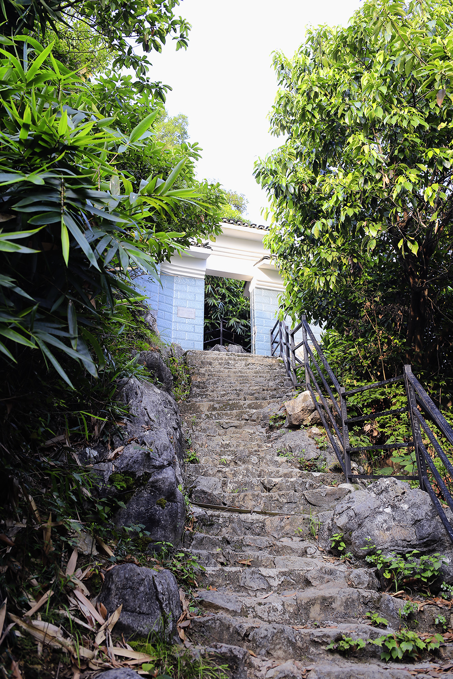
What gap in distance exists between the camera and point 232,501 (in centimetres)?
351

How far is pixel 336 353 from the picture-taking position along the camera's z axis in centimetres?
534

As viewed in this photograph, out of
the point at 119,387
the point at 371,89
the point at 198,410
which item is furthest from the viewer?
the point at 198,410

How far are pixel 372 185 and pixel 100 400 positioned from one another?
2.81 m

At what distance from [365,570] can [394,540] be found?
248mm

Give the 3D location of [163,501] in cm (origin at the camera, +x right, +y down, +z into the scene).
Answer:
(-36, 94, 248)

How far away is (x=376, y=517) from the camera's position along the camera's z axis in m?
2.76

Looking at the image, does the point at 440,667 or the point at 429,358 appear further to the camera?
the point at 429,358

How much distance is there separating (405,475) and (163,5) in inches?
162

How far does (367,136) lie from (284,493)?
323cm

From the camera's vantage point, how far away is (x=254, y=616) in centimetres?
218

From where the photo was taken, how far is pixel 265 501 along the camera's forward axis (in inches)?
139

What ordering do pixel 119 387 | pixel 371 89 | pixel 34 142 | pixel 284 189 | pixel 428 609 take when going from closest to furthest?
pixel 34 142 → pixel 428 609 → pixel 119 387 → pixel 371 89 → pixel 284 189

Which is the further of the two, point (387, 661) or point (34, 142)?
point (387, 661)

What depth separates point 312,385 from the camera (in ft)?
17.9

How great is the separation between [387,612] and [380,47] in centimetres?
413

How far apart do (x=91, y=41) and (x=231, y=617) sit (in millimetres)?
5286

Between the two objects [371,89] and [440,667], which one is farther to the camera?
[371,89]

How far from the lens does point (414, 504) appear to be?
269 cm

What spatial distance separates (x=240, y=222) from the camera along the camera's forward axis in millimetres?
10172

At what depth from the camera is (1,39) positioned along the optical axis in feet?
5.23

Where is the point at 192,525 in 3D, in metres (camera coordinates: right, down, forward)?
(-0.24, 1.30, 3.03)

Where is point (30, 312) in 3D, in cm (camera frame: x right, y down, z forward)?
(-62, -8, 137)
